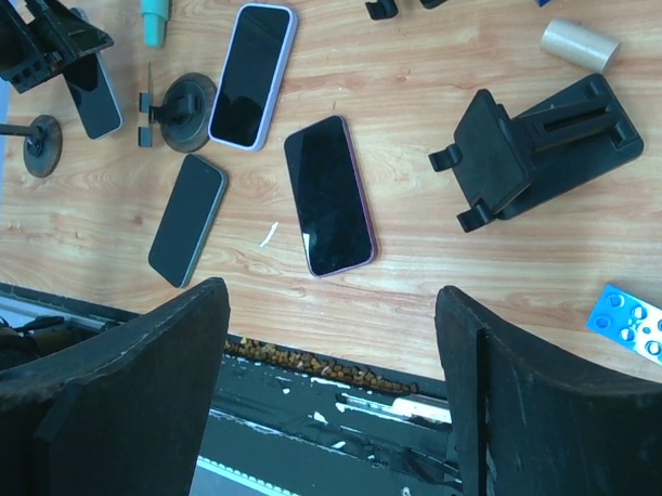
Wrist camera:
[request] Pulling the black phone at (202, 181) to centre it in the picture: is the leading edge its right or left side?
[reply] right
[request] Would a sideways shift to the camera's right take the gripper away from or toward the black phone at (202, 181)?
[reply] away from
